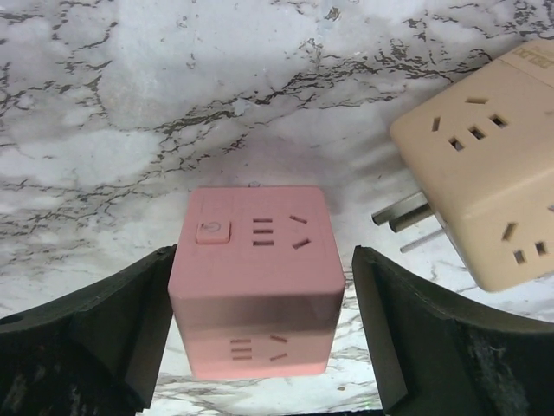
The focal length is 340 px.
**Question:** Straight-line distance, the point at (33,333) to the point at (280,59) (cm)? Roughly is fine. Tell me briefly.
**Answer:** About 11 centimeters.

**Question:** What's the distance to the point at (260,47) from the camera position (cm)? Roughly is fine. Tell me briefly.
**Answer:** 12 centimeters from the camera.

**Question:** Looking from the camera, how much further away is the point at (462,222) than the point at (33,333) (cm)? Roughly is fine. Tell me briefly.
**Answer:** 3 centimeters, approximately.

**Question:** How far into the scene is the point at (30,163), counting from the camera (cm)? Roughly is fine. Tell me briefly.
**Answer:** 14 centimeters from the camera.

**Question:** Let me know whether the point at (130,28) is farther from the camera than 8 centimeters.
**Answer:** Yes

**Question:** Measure the straight-line distance from the point at (260,47) to the point at (30,163). (Unit: cm) Roughly is fine. Tell me briefly.
**Answer:** Best guess: 11 centimeters.

**Question:** Measure how far the point at (130,28) and the point at (462,222) are from each other. (Unit: cm) Roughly is fine. Tell me briefly.
**Answer:** About 12 centimeters, straight-line.

**Question:** How far does the camera sit from the point at (280,59) (cm)? Roughly is fine. Tell me briefly.
**Answer:** Maybe 12 centimeters.

